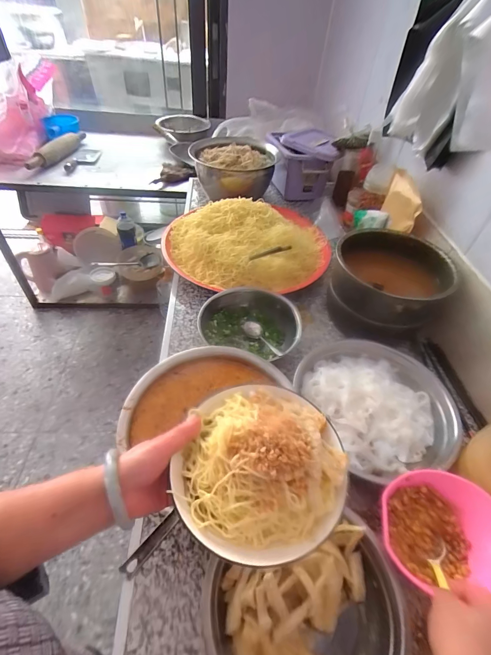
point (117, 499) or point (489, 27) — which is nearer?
point (117, 499)

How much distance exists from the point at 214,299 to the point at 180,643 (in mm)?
519

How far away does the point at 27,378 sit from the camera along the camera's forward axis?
1442 mm

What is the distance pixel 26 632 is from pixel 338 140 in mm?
1226

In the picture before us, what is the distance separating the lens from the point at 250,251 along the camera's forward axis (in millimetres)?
762

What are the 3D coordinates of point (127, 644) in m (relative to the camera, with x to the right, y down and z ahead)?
(-0.133, 0.357, 0.363)

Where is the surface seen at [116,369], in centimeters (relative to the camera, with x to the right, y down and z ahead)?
(-60.0, 19.6, 150.3)

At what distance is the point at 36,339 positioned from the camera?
1601 millimetres

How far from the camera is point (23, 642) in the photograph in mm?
229

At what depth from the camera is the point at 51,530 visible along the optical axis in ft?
0.955

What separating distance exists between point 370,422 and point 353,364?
0.114m

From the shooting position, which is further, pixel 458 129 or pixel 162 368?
pixel 458 129

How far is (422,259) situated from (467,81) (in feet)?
1.001

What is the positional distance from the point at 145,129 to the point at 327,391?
1.762 meters

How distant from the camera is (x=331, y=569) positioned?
0.375m

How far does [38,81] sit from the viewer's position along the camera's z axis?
1.664 metres

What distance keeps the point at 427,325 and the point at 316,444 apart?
0.516 metres

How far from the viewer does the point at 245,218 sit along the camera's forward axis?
32.16 inches

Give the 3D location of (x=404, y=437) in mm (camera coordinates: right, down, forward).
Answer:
(256, 177, 520)

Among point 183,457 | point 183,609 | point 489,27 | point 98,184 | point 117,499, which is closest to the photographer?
point 117,499

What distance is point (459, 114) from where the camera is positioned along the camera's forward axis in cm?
57.9

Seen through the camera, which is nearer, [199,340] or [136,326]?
[199,340]

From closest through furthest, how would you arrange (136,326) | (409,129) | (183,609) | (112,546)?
(183,609), (409,129), (112,546), (136,326)
